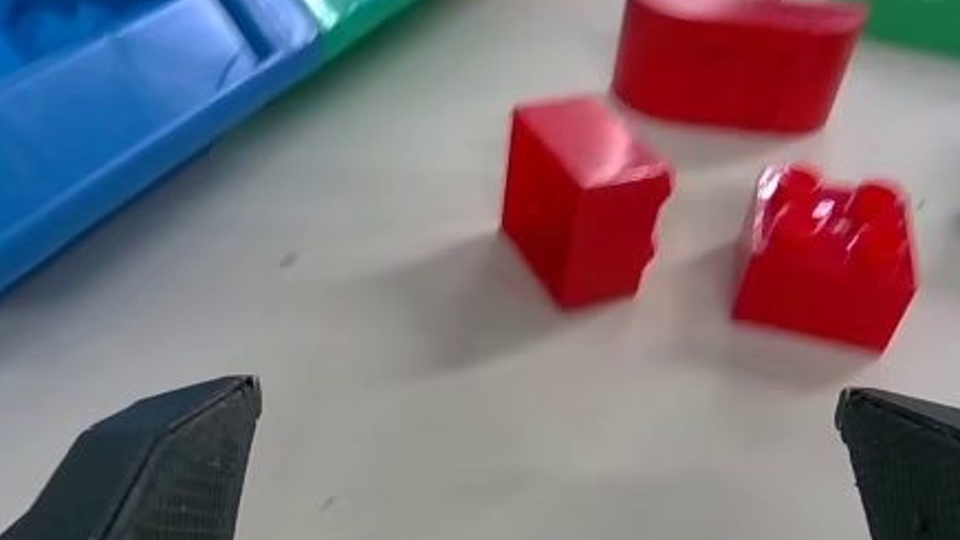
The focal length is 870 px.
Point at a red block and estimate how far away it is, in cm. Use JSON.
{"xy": [586, 188], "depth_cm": 16.2}
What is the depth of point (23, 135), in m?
0.144
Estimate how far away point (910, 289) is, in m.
0.165
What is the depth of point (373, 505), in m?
0.142
